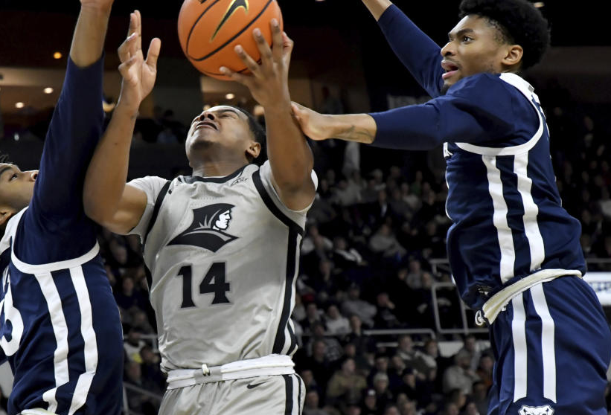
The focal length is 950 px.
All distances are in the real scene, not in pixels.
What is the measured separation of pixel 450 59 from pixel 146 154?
1312 centimetres

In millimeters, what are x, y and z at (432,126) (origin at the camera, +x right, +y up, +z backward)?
(409, 262, -3069)

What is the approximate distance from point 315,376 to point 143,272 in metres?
2.62

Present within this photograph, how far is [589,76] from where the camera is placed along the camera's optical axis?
21398 mm

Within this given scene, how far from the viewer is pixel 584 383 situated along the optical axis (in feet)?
10.5

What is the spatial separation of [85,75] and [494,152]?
144cm

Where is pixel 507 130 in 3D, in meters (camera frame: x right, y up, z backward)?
(0.71, 0.27, -3.35)

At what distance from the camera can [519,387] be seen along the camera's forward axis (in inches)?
127

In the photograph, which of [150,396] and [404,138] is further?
[150,396]

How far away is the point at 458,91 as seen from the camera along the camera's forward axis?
10.8ft

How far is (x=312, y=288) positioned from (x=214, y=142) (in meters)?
10.4

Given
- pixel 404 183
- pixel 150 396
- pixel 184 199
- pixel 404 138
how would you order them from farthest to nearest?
pixel 404 183 → pixel 150 396 → pixel 184 199 → pixel 404 138

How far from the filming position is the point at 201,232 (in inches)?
136

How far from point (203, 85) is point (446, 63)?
15.5m

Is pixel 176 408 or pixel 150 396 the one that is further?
pixel 150 396

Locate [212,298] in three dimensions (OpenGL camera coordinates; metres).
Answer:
(-0.33, -0.32, -3.35)

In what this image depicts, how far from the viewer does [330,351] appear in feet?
40.9

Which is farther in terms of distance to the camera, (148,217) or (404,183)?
(404,183)

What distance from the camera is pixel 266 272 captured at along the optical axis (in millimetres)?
3401

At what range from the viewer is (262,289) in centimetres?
338

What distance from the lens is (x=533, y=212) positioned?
3.39m

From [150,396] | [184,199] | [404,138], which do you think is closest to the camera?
[404,138]

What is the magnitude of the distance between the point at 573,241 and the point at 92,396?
1.77 metres
